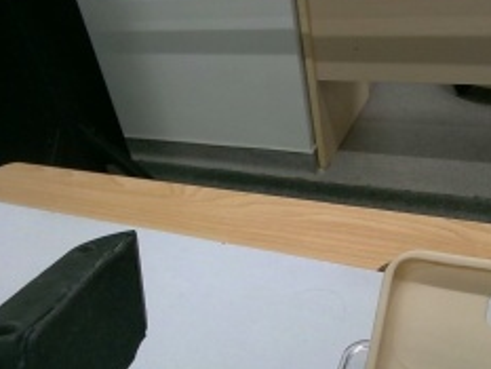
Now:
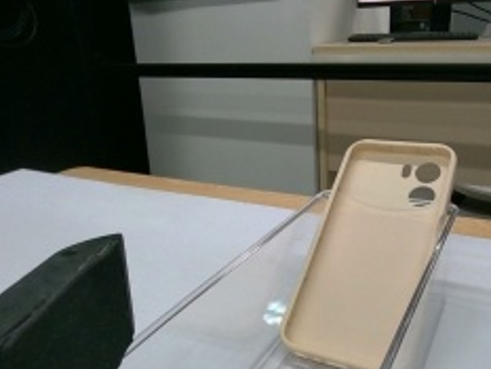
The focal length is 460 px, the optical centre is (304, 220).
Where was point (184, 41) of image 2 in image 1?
out of view
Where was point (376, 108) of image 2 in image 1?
[367, 1]
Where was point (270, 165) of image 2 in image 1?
[250, 81]
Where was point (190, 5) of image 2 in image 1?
out of view
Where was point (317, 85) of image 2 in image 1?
out of view
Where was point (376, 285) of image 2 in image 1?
out of view
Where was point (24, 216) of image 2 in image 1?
out of view
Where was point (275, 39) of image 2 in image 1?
out of view
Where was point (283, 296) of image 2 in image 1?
out of view
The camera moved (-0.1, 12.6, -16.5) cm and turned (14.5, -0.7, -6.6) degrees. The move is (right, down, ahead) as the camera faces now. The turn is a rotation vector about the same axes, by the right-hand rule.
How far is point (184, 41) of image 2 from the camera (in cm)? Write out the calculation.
Same point in image 1: out of view, so can't triangulate
Depth by eye ~ 164.8 cm
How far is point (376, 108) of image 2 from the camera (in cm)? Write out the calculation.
Same point in image 1: (367, 1)
Lens distortion: small
With the camera's turn undone = (367, 1) rotated by (-14.5, 0.7, 6.6) degrees = (384, 138)
Shift in y = 138 - 108 = 30 px
Pixels from centre = 138 - 220 = -82 px
Depth = (focal length * move down - pixels from centre * move ahead) / shift = (460 * 12.6 - (-82) * (-16.5)) / 30 = (5796 - 1353) / 30 = 4443 / 30 = 148.1 cm
